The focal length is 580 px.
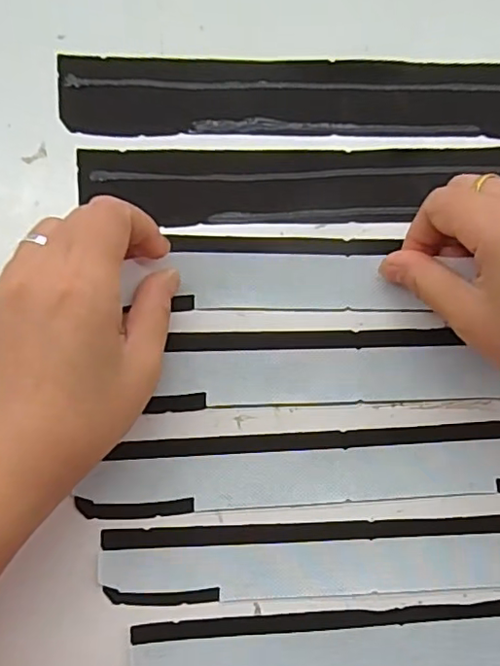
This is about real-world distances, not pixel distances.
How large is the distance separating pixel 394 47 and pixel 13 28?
182mm

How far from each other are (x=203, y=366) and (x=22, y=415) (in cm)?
9.2

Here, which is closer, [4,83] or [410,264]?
[410,264]

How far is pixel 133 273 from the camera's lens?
27.1cm

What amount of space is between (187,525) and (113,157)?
0.181 m

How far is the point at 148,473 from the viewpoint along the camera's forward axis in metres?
0.281

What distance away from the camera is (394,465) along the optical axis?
0.921 ft

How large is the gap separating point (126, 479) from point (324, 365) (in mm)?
112

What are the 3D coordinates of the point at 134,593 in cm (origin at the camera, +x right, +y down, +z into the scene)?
(-5.6, 12.6, 27.2)

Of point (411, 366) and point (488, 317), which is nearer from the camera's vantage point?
point (488, 317)

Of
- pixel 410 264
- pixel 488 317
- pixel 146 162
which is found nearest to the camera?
pixel 488 317

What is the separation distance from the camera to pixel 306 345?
291 mm

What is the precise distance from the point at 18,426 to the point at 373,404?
161 millimetres

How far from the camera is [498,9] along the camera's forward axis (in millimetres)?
305

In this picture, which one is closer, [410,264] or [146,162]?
[410,264]

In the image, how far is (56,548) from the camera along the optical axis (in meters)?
0.274

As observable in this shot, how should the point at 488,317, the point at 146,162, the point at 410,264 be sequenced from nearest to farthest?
the point at 488,317 → the point at 410,264 → the point at 146,162

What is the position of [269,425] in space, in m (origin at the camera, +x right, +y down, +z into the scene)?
(0.010, 0.046, 0.284)

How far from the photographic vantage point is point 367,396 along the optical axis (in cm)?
28.6

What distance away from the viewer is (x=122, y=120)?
0.986ft

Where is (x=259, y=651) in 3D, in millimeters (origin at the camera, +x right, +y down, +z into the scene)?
(4, 156, 267)

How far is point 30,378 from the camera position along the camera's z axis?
8.69 inches

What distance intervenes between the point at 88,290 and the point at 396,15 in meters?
0.209
